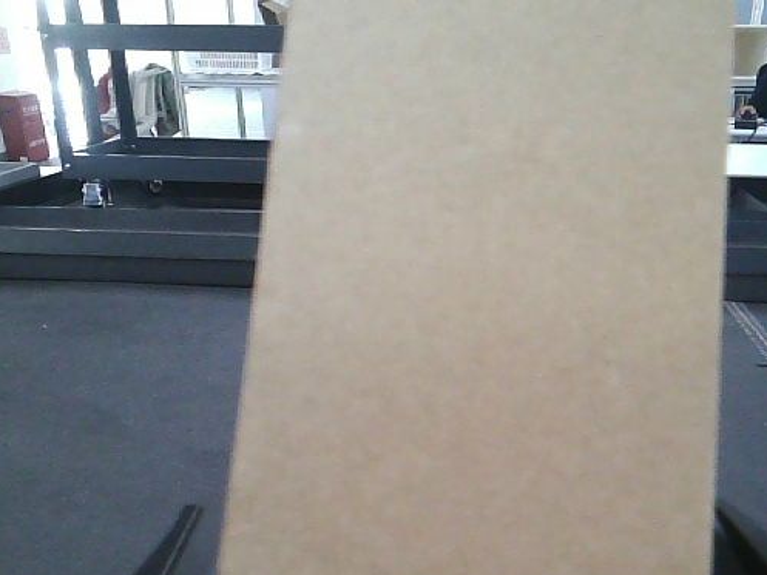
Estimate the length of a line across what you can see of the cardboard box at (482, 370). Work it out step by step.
Physical size ≈ 5.5 cm
Endpoints: (246, 360), (717, 380)
Apparent size = √((717 - 246)² + (380 - 360)²) = 471 px
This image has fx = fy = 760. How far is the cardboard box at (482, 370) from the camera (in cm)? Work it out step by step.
Depth = focal length · physical size / apparent size = 760 · 5.5 / 471 = 8.9 cm
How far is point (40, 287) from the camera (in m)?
1.18
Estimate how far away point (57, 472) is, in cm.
67.7
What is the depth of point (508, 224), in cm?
9.1
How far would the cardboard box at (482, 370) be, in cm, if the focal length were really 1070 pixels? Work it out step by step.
Depth = focal length · physical size / apparent size = 1070 · 5.5 / 471 = 12.5 cm
